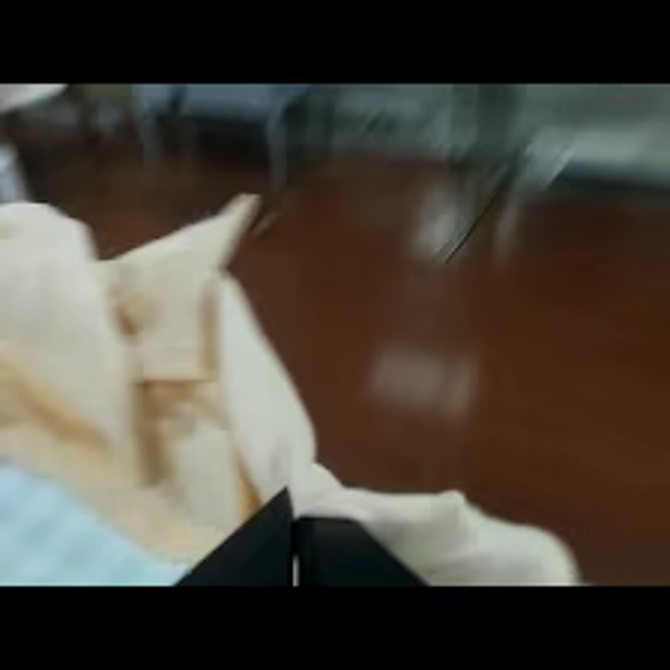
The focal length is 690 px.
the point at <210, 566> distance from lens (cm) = 13.8
